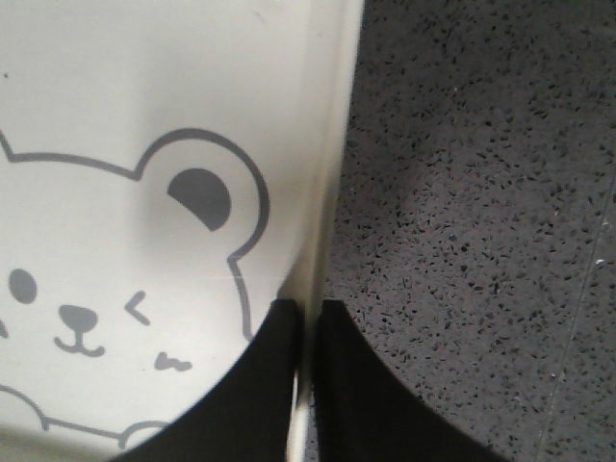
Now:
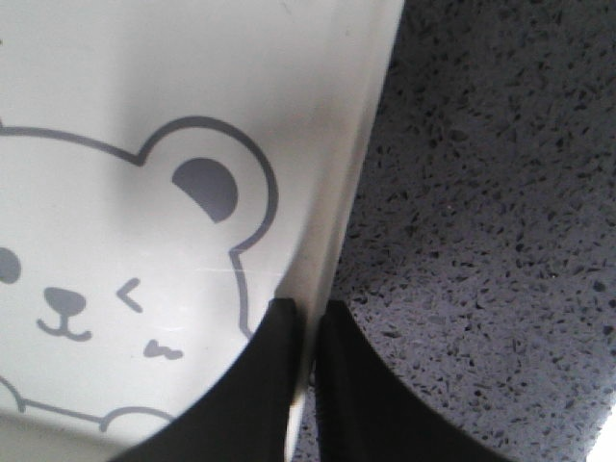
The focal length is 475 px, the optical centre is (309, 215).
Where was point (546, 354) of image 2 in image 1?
[427, 289]
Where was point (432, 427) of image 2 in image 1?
on the gripper
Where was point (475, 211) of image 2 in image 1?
[370, 192]
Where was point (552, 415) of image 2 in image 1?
[438, 335]
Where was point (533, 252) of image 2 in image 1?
[409, 217]
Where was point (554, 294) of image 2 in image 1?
[426, 245]
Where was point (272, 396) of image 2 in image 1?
on the gripper
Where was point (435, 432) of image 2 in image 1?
on the gripper
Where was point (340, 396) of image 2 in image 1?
on the gripper
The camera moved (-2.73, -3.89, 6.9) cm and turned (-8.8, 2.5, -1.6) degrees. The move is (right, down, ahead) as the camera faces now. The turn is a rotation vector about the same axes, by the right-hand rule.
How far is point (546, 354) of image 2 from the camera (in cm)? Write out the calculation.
Same point in image 1: (427, 289)
Lens distortion: small
Corrected for the turn = (427, 289) rotated by (8.8, -2.5, 1.6) degrees = (403, 218)
Shift in x = 403 - 546 = -143 px
Pixels from centre = 403 - 309 = 94 px
Depth = (focal length * move right - pixels from centre * move ahead) / shift = (475 * (-2.73) - 94 * 6.9) / (-143) = (-1296.75 - 648.6) / (-143) = -1945.35 / (-143) = 13.6 cm
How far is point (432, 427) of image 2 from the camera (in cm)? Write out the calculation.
Same point in image 1: it moves with the camera, so can't triangulate
Estimated depth: about 6.7 cm
